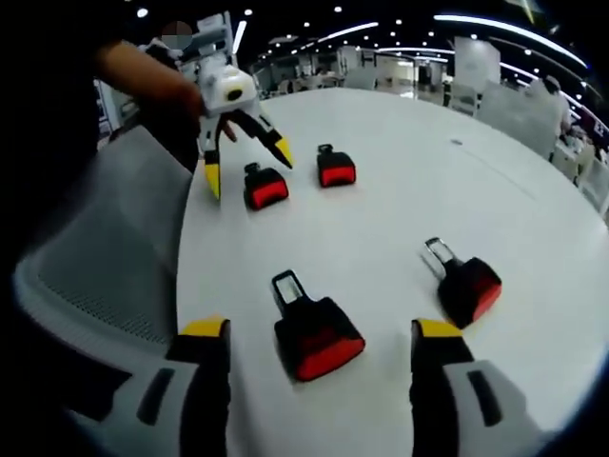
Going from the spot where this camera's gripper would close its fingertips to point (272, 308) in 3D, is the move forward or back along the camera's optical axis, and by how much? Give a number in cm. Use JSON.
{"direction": "forward", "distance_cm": 3.2}

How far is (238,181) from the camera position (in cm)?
32.6

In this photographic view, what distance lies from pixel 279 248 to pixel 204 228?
123mm

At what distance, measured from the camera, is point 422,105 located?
75.5cm

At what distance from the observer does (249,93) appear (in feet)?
0.714

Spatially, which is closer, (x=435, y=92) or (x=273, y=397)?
(x=273, y=397)

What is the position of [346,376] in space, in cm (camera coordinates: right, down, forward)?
(2.4, 10.0, 11.2)

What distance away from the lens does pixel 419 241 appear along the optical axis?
18.7 centimetres

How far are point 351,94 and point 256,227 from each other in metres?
1.206

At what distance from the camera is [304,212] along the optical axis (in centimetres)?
24.1

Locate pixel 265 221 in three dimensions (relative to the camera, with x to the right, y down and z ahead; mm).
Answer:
(-55, -14, 238)

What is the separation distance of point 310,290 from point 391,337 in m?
0.078

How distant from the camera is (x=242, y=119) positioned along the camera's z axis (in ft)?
0.869

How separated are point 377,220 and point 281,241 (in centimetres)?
10.8

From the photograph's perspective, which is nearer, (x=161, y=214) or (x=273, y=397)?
(x=273, y=397)

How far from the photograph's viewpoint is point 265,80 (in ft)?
14.921

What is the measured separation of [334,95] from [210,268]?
1.218 m

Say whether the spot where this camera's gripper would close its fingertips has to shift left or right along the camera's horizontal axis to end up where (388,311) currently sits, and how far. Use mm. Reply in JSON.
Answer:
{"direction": "right", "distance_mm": 57}

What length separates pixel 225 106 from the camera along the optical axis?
8.48 inches

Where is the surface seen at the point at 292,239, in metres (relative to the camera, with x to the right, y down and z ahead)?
(-0.020, 0.007, 0.212)

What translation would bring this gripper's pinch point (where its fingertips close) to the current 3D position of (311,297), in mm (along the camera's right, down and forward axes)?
(-4, -8, 36)

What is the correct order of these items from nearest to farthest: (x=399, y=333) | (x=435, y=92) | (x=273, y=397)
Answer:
(x=273, y=397), (x=399, y=333), (x=435, y=92)

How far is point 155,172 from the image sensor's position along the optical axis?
0.287 meters

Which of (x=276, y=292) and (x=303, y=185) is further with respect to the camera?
(x=303, y=185)

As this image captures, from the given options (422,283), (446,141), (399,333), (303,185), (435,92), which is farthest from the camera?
(435,92)

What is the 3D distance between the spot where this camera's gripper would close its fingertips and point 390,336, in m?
0.058

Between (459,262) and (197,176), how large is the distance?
18.83 inches
